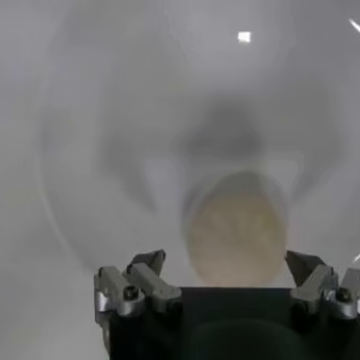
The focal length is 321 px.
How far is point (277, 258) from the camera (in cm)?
27.5
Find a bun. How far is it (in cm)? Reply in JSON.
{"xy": [235, 230], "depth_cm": 27.3}
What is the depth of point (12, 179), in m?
0.26
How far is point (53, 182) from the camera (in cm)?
26.0
